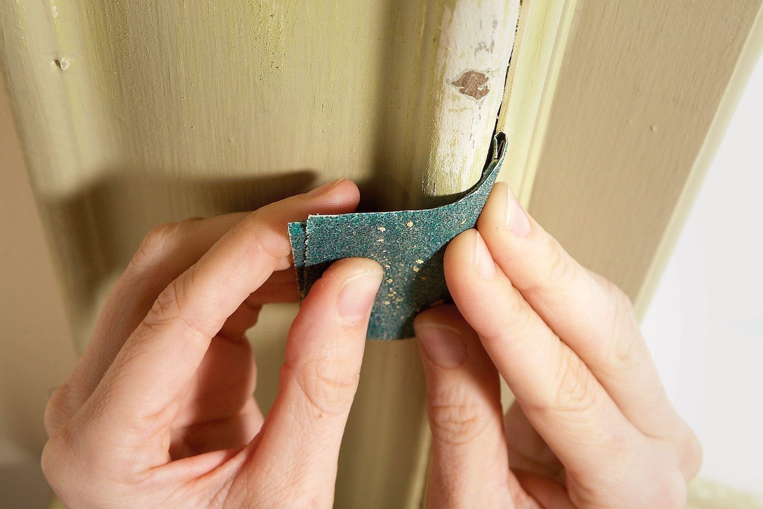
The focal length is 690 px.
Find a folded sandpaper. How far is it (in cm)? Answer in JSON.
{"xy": [394, 250], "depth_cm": 18.2}
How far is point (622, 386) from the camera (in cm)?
22.0
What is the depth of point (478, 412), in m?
0.219
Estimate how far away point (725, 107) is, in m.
0.193
